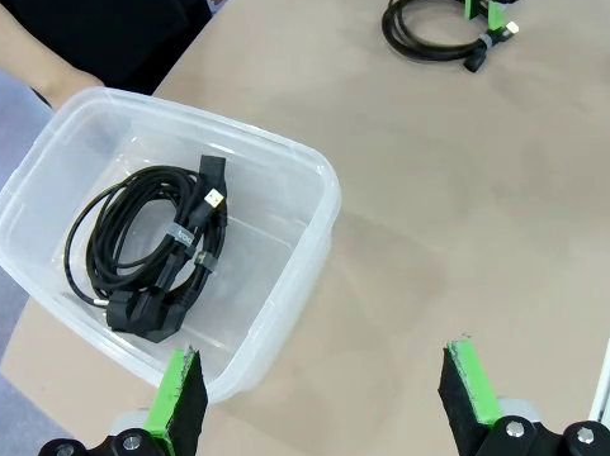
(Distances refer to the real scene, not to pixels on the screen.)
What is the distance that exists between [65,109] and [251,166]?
0.754 ft

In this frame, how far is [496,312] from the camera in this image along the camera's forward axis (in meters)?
0.38

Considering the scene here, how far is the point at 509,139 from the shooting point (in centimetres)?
45.7

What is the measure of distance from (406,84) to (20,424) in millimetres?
1690

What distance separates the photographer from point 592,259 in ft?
1.26

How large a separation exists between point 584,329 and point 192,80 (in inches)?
21.52

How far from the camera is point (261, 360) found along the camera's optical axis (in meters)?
0.36

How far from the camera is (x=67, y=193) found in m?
0.48

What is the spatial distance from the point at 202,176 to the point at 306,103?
180 millimetres

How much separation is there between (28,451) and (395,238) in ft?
5.25

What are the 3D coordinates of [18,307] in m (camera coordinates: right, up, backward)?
(-1.152, -0.305, -1.579)

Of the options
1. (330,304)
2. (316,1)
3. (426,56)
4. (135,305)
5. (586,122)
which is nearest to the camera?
(135,305)

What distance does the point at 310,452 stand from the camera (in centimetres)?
36.0

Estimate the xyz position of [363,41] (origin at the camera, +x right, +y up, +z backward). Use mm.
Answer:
(73, 242, -558)

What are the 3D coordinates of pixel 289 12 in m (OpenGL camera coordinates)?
(-0.024, 0.310, -0.612)

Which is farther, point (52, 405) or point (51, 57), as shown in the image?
point (51, 57)

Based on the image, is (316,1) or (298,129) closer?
(298,129)

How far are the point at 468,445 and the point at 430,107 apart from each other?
445 millimetres

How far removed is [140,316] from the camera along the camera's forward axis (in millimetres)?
351

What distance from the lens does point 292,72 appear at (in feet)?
1.82

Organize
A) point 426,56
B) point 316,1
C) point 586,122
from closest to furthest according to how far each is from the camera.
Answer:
1. point 586,122
2. point 426,56
3. point 316,1

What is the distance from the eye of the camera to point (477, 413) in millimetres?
102
